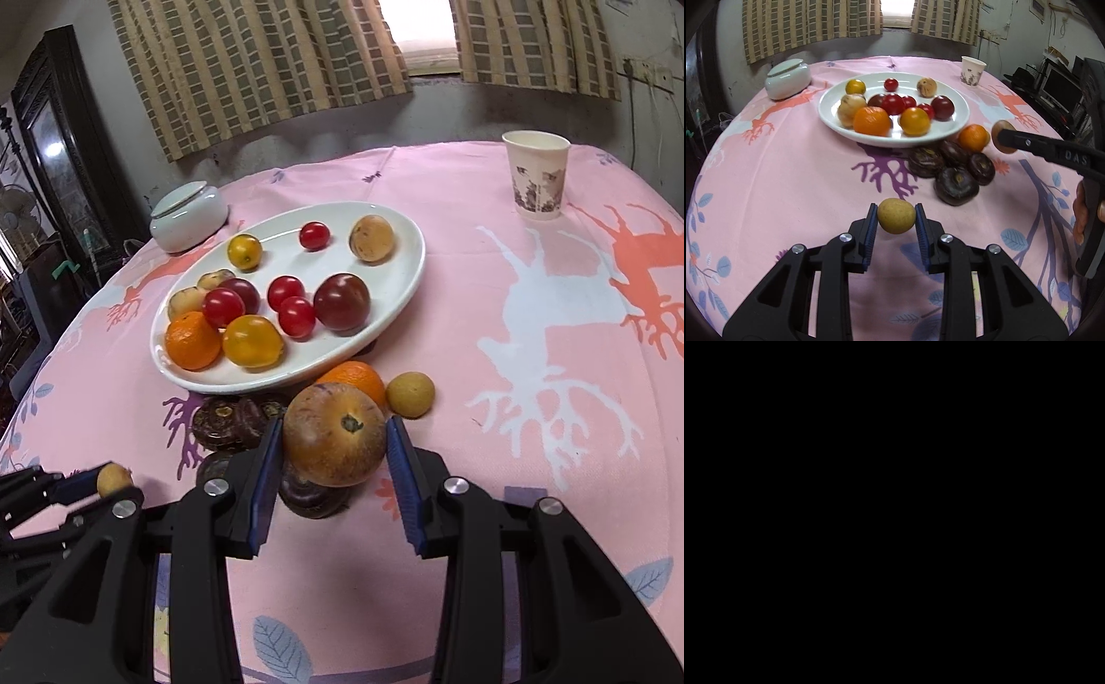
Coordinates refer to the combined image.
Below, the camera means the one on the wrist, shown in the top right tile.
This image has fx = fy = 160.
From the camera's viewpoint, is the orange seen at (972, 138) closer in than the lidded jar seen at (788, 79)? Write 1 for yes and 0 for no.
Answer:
1
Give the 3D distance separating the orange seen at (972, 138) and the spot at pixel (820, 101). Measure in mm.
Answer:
241 mm
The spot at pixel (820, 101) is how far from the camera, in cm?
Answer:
23.2 cm
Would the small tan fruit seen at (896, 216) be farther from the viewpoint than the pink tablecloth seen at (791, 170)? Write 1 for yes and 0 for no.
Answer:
0
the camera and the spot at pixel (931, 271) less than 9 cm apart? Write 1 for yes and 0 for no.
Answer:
1
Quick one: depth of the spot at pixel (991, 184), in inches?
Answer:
7.2 in
